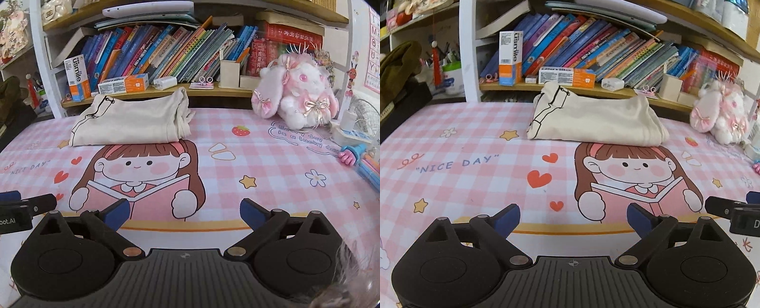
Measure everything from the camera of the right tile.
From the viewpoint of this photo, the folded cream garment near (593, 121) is 313 mm away.
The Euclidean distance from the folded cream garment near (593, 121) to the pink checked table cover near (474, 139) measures 219 mm.
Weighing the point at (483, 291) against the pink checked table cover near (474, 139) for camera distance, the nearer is the point at (483, 291).
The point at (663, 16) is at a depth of 289 mm.
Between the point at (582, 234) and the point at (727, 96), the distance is 506 mm.
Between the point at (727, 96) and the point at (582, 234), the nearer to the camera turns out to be the point at (582, 234).
